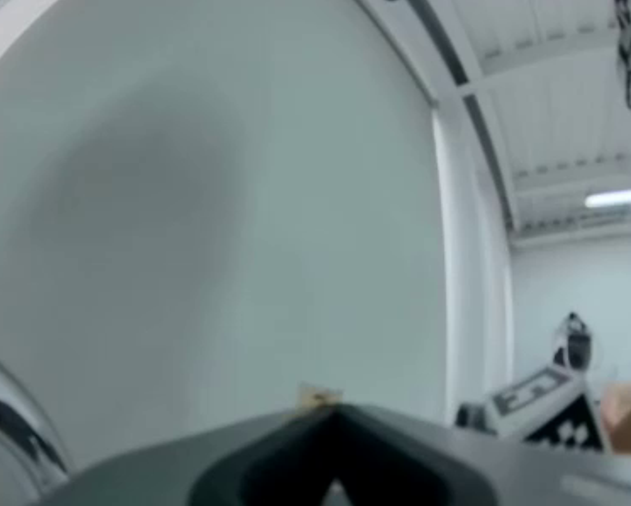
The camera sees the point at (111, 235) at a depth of 248 mm.
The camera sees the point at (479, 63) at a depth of 1380 mm.
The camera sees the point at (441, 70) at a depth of 1293 mm.
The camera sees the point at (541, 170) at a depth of 2259 mm.
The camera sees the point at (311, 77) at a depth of 575 mm.
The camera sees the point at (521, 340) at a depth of 3047 mm.
